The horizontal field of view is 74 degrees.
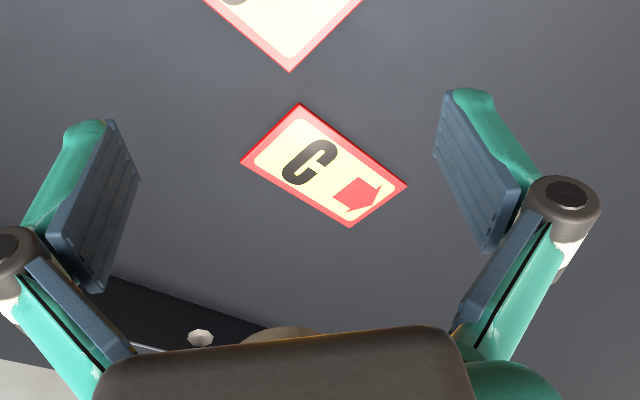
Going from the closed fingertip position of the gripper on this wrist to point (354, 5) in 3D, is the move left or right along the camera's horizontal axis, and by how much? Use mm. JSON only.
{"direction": "right", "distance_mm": 27}

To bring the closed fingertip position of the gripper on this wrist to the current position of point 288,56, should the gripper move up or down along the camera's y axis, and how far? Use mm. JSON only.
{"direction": "up", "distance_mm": 52}

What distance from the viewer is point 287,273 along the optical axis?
1.168 ft

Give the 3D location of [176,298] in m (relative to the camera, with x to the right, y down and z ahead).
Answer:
(-0.122, 0.083, 0.362)

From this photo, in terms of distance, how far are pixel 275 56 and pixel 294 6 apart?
0.026 m

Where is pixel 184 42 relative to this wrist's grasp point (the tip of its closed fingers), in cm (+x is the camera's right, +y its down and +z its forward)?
(-5.6, -5.7, 7.6)

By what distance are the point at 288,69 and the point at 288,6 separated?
0.104ft

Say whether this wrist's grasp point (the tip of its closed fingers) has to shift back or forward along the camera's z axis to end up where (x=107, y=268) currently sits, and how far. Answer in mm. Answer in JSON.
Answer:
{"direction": "back", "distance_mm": 23}

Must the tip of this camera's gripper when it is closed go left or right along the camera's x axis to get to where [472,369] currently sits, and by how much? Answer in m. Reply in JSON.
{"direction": "right", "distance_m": 0.031}

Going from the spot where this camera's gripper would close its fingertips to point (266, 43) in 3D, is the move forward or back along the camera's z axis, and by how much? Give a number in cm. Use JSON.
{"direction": "forward", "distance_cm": 7.6}

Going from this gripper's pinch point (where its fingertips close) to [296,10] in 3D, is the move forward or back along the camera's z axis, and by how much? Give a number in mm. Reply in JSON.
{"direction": "forward", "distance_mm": 66}

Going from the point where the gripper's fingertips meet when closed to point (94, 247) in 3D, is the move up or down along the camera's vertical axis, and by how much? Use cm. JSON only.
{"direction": "down", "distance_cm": 3.2}

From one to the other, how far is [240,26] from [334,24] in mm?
45

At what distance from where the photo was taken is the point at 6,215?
27.9 centimetres

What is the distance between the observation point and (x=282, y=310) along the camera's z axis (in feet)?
1.301

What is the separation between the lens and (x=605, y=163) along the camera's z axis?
0.300 meters

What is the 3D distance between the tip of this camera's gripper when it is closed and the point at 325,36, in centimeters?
9.8

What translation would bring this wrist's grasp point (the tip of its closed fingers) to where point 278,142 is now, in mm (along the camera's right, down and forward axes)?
(-14, -14, 119)

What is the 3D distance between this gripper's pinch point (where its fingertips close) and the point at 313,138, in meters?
0.121

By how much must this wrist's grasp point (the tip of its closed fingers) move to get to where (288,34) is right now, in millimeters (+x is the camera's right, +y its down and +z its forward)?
(-5, -60, 74)
